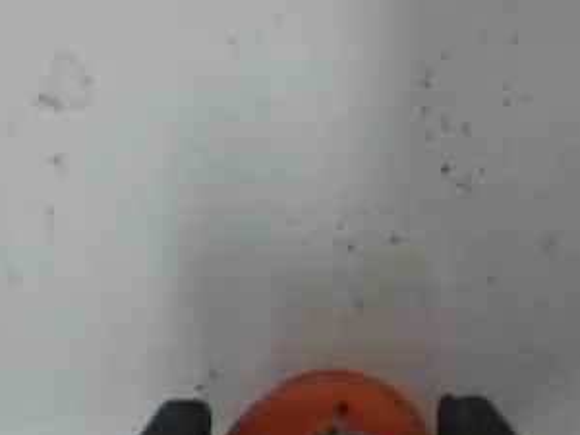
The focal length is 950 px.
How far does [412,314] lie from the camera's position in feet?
0.45

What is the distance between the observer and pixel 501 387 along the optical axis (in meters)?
0.13

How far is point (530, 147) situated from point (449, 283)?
0.02m

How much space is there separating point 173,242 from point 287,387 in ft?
0.11

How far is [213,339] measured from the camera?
5.52 inches

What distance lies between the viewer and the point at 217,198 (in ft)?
0.45

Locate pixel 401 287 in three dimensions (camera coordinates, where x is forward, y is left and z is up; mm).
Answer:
(135, -16, -10)

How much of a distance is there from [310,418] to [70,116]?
0.06m

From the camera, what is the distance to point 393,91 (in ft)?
0.43

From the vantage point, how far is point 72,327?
0.14m

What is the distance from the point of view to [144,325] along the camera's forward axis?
0.465ft

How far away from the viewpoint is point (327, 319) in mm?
138

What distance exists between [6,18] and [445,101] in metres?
0.06

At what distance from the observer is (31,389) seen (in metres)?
0.15

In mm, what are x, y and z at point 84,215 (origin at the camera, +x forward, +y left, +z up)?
(142, 30, 0)

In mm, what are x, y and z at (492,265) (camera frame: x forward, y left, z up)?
(133, -29, -7)

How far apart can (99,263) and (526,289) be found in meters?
0.06

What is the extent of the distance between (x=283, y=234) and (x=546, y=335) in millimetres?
40
